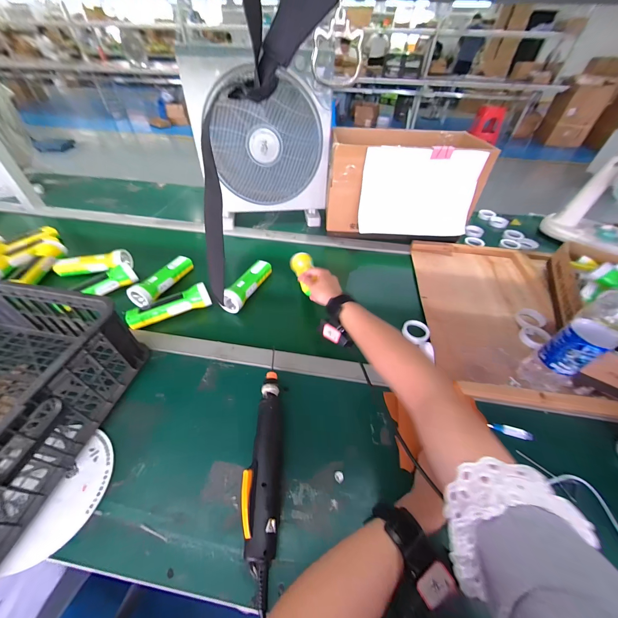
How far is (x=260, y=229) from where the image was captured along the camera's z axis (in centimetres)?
87.8

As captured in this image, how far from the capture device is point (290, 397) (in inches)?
18.02

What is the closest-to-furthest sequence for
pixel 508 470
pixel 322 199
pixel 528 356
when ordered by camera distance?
pixel 508 470
pixel 528 356
pixel 322 199

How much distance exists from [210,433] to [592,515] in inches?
22.82

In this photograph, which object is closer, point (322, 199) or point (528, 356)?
point (528, 356)

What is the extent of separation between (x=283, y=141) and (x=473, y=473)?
2.723 ft

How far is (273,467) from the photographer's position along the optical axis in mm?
360

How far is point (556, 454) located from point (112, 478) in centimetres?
72.4

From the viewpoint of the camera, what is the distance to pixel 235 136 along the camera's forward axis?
725 millimetres

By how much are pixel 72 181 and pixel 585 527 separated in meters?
1.773

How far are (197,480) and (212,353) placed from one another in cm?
21.8

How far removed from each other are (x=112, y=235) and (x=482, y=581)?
5.298ft

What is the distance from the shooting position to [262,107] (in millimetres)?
675

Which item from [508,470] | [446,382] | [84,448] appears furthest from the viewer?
[84,448]

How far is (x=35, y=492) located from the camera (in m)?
0.352

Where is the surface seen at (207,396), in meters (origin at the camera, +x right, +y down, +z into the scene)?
(-0.181, 0.156, 0.464)

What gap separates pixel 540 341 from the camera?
585mm

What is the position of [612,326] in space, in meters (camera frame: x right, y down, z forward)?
(0.444, 0.026, 0.382)

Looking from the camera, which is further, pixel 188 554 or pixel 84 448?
pixel 84 448

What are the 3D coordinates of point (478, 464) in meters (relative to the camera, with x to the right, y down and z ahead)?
(0.151, 0.139, 0.233)

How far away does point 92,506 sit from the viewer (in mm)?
350

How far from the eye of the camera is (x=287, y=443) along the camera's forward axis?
40.5 cm

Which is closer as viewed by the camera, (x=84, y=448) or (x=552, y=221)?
(x=84, y=448)
